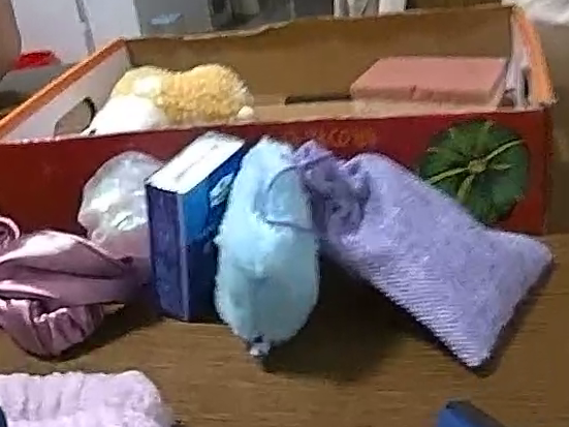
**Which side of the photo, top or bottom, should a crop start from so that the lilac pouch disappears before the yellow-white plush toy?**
bottom

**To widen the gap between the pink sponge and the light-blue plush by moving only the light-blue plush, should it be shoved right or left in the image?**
left

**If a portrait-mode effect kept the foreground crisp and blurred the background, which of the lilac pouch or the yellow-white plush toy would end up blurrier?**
the yellow-white plush toy

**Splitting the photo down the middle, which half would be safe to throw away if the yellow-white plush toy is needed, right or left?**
right

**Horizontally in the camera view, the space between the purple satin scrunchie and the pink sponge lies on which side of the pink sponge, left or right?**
left

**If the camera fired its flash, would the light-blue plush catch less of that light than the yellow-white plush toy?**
no

